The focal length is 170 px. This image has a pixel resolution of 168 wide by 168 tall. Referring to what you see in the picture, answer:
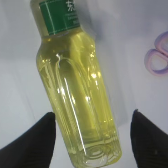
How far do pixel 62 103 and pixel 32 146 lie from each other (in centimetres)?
9.1

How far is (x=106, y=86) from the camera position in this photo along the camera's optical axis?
222mm

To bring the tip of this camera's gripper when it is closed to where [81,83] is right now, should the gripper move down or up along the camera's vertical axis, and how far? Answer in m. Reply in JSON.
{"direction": "up", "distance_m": 0.028}

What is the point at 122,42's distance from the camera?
0.669 feet

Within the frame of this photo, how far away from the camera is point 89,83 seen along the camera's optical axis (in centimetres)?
17.2

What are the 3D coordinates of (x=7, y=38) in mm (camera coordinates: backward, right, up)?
(-206, -90, 54)

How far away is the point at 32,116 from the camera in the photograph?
0.787 ft

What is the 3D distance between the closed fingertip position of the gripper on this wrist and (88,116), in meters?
0.055

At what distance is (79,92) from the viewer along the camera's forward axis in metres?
0.169

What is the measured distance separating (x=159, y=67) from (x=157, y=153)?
156 millimetres

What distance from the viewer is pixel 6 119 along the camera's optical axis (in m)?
0.243

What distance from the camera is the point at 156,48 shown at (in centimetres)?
20.5

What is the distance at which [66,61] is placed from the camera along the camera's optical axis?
15.8cm

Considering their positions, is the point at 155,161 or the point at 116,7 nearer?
the point at 155,161

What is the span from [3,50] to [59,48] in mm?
94

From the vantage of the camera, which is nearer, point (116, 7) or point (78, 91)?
point (78, 91)

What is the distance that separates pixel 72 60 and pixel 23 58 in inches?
3.32

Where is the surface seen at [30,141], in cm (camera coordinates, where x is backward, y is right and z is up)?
(-8.3, -2.5, -2.7)

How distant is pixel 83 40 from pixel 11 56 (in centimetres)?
10.2

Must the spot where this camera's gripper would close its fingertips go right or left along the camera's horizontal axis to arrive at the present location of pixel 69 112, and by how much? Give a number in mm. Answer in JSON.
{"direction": "left", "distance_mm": 21}

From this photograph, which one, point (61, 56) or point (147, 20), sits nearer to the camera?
point (61, 56)

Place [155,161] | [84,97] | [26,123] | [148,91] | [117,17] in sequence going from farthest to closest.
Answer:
[26,123] > [148,91] > [117,17] > [84,97] > [155,161]

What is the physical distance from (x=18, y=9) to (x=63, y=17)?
76 mm

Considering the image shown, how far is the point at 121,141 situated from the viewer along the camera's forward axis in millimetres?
249

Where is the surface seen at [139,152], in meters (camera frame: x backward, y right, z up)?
(-0.103, 0.033, -0.041)

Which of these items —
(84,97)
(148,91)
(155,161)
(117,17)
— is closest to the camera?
(155,161)

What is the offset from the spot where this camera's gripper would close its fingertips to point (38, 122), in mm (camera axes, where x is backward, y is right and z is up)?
(18, -33, 5)
